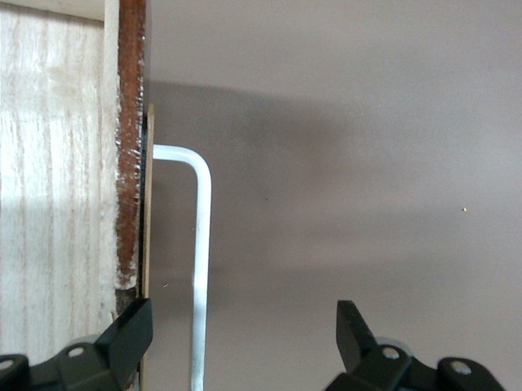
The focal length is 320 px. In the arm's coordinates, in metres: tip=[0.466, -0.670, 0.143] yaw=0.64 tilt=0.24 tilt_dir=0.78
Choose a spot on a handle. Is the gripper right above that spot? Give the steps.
Handle: at (200, 243)
Where the gripper would land: (217, 254)
Offset right in the picture: about -0.017 m
Offset up in the picture: about 0.011 m
Picture right, in the arm's axes = (cos(yaw), sin(yaw)) = (cos(0.64), sin(0.64)) = (0.802, 0.597)
Picture up, in the arm's axes = (-sin(yaw), cos(yaw)) = (-0.597, 0.802)
Move = offset right * picture right + offset up * picture up = -0.017 * (0.802, 0.597) + 0.011 * (-0.597, 0.802) = (-0.020, -0.001) m
New position = tip + move = (0.466, -0.670) + (-0.020, -0.001) = (0.446, -0.671) m
Length of the move = sqrt((-0.020)^2 + (-0.001)^2) = 0.02002 m
Lined up (within 0.02 m)? 0.02002 >= 0.02, so no
